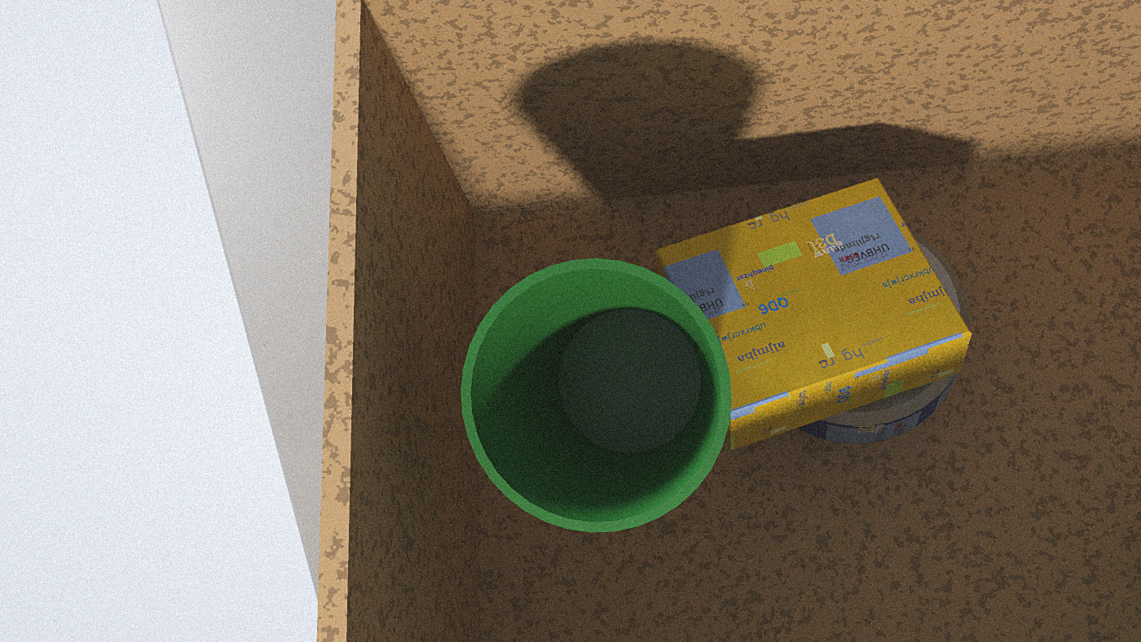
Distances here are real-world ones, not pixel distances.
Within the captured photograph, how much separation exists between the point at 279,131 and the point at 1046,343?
0.352 meters

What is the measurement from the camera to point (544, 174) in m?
0.537

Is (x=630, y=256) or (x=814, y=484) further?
(x=630, y=256)

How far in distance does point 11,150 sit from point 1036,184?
128.3cm

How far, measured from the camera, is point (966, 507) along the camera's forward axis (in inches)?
19.44

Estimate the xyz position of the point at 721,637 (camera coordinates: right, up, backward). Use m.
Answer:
(0.058, -0.121, -0.491)

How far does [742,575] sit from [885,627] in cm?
5.6

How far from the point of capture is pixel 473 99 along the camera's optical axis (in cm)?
47.8

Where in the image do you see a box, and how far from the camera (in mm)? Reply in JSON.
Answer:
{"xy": [819, 309], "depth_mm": 452}

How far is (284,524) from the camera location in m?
1.287

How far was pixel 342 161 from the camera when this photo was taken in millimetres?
394

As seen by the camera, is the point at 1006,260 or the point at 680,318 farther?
the point at 1006,260

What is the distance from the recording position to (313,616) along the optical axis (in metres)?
1.251

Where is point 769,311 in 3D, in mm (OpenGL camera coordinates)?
(70, 3, -453)

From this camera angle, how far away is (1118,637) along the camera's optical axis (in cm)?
47.0

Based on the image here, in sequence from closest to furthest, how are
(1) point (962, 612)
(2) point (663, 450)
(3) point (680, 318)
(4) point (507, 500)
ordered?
(3) point (680, 318), (2) point (663, 450), (1) point (962, 612), (4) point (507, 500)

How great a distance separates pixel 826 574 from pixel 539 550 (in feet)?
0.367

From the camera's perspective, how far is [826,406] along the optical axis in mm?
451
